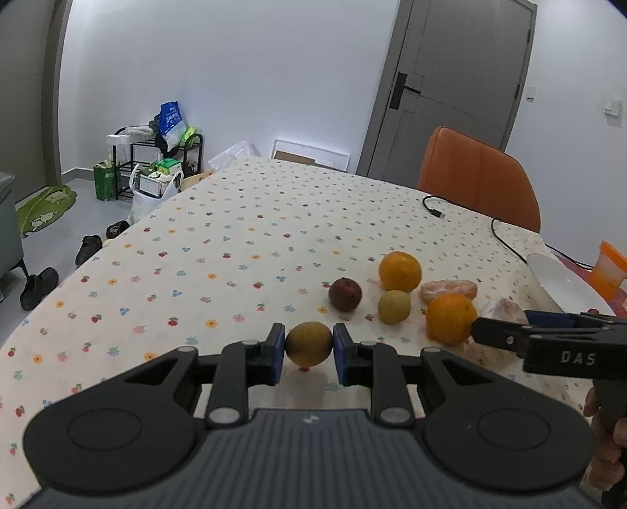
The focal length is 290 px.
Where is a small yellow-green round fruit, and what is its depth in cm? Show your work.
Pixel: (395, 306)
Endpoints: (394, 290), (394, 324)
Size in pixels = 324 - 290 = 34 px
True size: about 2.6 cm
Depth = focal length * true size / size in pixels = 290 * 2.6 / 34 = 22.2 cm
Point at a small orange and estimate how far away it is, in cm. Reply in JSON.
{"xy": [399, 269], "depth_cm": 23.9}
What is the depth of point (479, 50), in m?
1.172
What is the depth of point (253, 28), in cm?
128.8
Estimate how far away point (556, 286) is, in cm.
32.5
